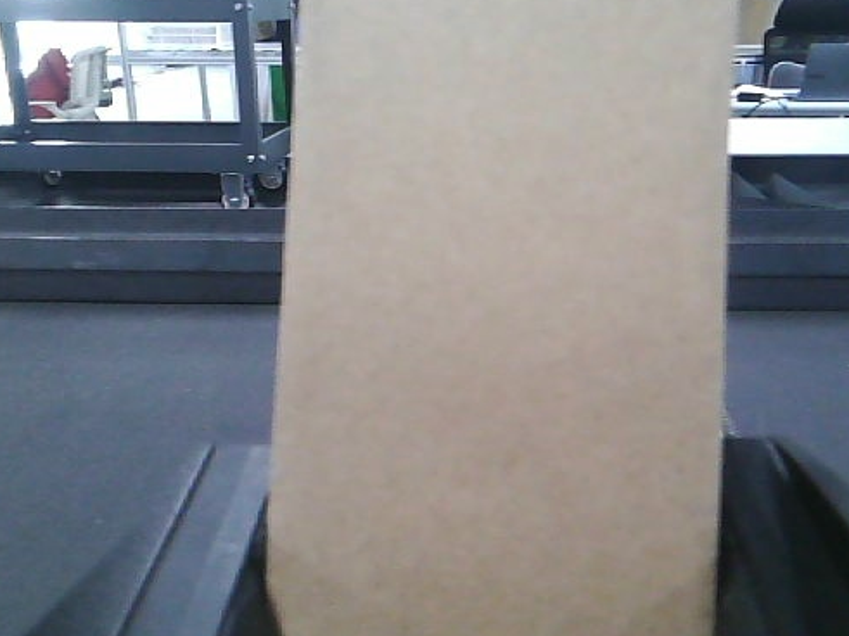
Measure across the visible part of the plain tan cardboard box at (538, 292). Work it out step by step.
True size ≈ 4.8 cm
Edges: (286, 282), (722, 300)
Size in pixels = √((722 − 286)² + (300 − 282)²) = 436 px
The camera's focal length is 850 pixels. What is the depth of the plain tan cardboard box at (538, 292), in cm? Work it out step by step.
Depth = focal length × true size / size in pixels = 850 × 4.8 / 436 = 9.4 cm
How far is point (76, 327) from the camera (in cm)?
93.3
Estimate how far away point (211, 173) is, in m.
1.819
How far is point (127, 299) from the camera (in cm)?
99.9
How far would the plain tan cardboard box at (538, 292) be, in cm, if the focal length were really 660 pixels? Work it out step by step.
Depth = focal length × true size / size in pixels = 660 × 4.8 / 436 = 7.3 cm
